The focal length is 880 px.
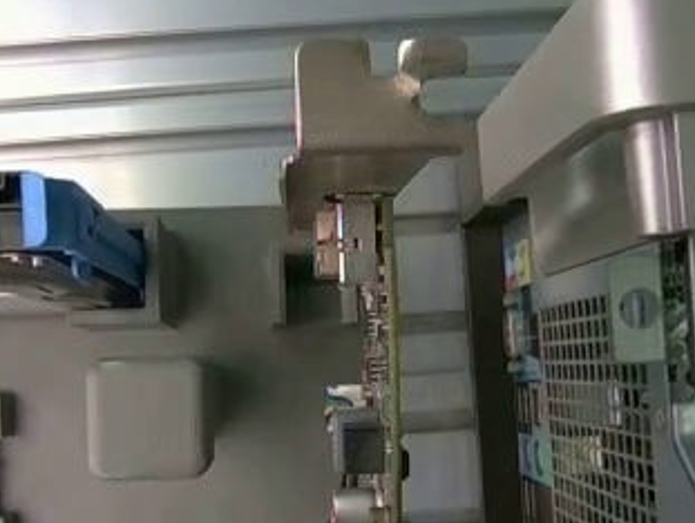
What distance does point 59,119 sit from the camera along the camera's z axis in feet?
1.175

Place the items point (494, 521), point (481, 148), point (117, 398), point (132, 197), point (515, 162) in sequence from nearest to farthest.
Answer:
point (117, 398) < point (515, 162) < point (481, 148) < point (494, 521) < point (132, 197)

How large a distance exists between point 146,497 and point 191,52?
0.180 meters

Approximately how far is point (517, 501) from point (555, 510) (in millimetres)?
41

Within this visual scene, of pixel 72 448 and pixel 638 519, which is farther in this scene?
pixel 72 448

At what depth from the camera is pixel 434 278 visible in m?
0.359

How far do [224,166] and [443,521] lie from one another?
0.552ft

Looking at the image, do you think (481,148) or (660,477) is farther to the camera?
(481,148)

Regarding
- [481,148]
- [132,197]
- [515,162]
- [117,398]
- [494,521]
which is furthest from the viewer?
[132,197]

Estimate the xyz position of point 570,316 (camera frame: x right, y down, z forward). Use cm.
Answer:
(6.7, 1.7, 26.9)

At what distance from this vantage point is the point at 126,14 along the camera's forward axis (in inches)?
14.32

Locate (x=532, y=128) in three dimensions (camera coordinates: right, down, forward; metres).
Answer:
(0.050, -0.036, 0.249)

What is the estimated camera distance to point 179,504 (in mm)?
337

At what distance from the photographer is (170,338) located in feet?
1.130

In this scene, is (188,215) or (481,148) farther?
(188,215)

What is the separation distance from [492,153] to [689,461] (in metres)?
0.129

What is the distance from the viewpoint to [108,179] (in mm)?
357

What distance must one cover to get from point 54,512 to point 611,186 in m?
0.241

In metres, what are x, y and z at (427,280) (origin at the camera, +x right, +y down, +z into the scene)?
(0.032, 0.008, 0.359)

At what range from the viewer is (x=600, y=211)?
235mm

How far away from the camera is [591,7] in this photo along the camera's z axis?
20.6 cm

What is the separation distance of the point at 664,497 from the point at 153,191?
9.08 inches

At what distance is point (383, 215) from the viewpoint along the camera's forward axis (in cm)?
15.7
